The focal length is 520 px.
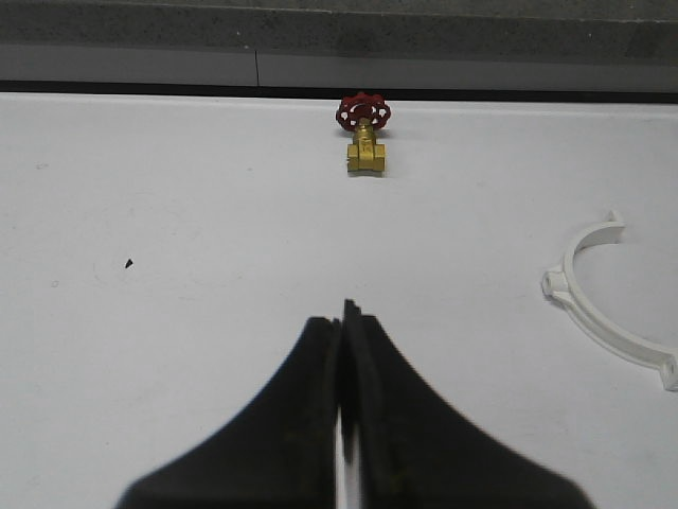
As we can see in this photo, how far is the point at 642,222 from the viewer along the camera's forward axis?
0.451 metres

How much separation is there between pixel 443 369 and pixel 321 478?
0.303m

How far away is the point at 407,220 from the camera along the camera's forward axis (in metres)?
0.444

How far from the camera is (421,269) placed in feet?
1.336

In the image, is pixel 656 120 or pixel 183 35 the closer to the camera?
pixel 183 35

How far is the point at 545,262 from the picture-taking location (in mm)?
417

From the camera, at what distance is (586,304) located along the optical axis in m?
0.369

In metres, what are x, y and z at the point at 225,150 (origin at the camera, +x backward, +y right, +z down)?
(-0.496, -0.110, -0.077)

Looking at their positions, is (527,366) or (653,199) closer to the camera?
(527,366)

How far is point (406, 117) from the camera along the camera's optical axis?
54.4 cm

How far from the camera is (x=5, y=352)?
0.345 m

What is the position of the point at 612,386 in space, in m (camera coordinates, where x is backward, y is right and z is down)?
(-0.345, 0.180, 0.102)

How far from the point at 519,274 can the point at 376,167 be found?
15.5cm

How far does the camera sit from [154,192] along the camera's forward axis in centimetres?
45.2

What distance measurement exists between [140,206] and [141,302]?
101 mm

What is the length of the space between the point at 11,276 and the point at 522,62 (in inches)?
19.62

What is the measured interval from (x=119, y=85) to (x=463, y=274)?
404mm

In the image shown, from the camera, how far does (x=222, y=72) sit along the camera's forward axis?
0.540 meters

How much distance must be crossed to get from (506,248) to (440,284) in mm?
71

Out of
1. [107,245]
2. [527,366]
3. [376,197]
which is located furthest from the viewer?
[376,197]

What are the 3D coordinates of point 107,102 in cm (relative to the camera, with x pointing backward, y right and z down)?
(-53.8, -23.9, -13.2)

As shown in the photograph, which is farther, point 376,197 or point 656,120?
point 656,120

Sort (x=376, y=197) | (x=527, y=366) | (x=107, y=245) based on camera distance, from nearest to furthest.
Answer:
(x=527, y=366) < (x=107, y=245) < (x=376, y=197)
